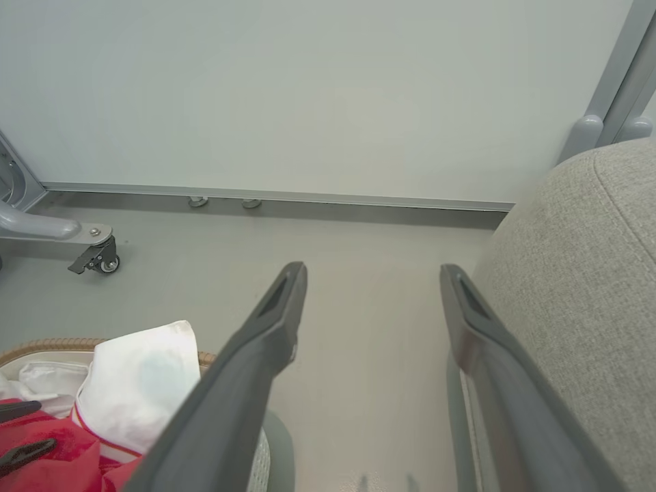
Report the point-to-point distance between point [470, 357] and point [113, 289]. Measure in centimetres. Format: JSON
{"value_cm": 62.9}
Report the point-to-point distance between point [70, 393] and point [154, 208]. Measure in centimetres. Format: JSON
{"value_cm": 43.5}
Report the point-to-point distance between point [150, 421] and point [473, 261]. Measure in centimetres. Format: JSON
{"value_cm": 47.9}
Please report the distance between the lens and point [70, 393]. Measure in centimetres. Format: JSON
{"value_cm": 35.8}
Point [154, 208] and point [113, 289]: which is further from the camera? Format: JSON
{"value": "point [154, 208]"}
